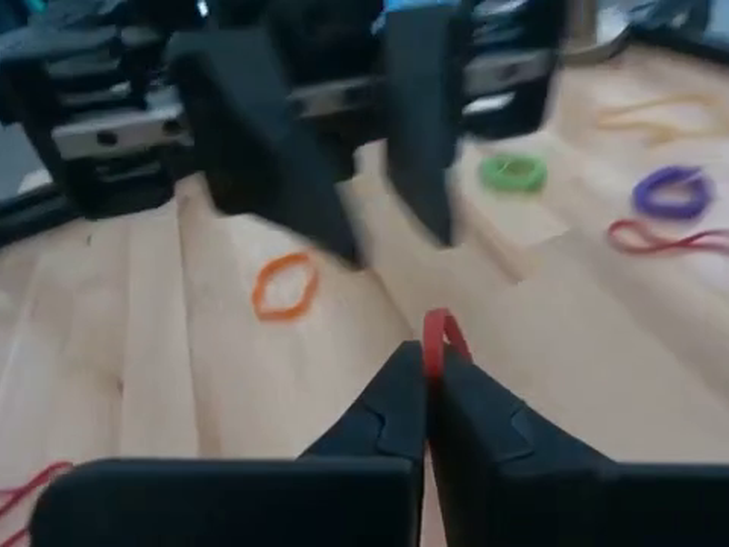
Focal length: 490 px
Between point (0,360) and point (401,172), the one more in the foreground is point (401,172).
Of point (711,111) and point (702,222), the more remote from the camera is point (711,111).
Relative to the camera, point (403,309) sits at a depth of 318 mm.
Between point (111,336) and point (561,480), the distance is 385 mm.
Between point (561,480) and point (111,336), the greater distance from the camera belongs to point (111,336).
